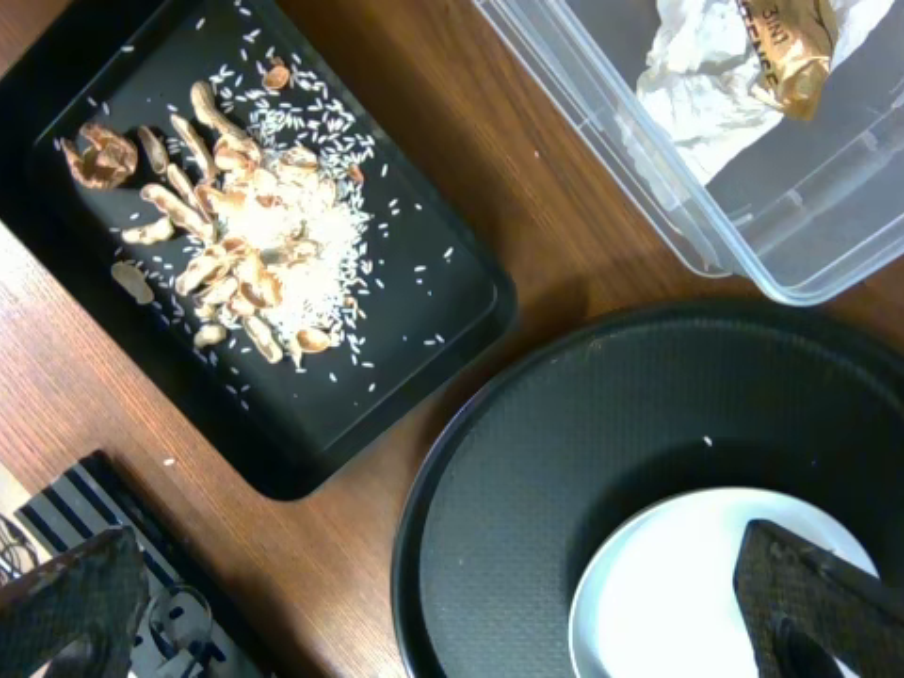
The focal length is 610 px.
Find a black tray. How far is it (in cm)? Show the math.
Pixel: (287, 430)
Endpoints: (112, 334), (357, 103)
Size in pixels = √((357 - 112)² + (334 - 103)²) = 337 px
True size ≈ 19.3 cm
Depth = focal length · true size / size in pixels = 610 · 19.3 / 337 = 34.9 cm
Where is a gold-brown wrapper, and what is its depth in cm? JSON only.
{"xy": [793, 31], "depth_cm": 28.3}
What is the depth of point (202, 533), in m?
0.397
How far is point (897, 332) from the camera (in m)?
0.350
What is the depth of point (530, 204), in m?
0.348
